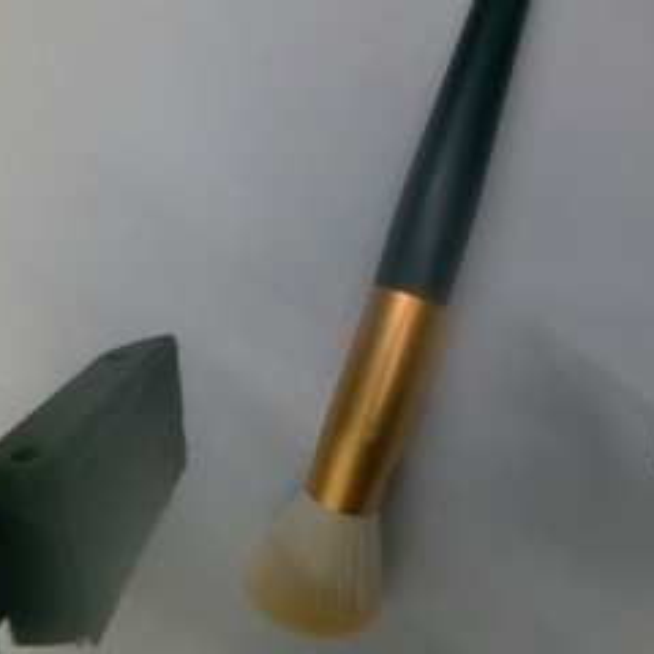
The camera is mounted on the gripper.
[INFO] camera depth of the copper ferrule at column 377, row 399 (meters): 0.123
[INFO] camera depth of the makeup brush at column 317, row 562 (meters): 0.117
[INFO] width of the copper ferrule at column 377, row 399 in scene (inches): 0.7
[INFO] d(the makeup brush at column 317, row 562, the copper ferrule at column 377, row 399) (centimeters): 3.4
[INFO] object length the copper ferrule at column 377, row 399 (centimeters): 4.6
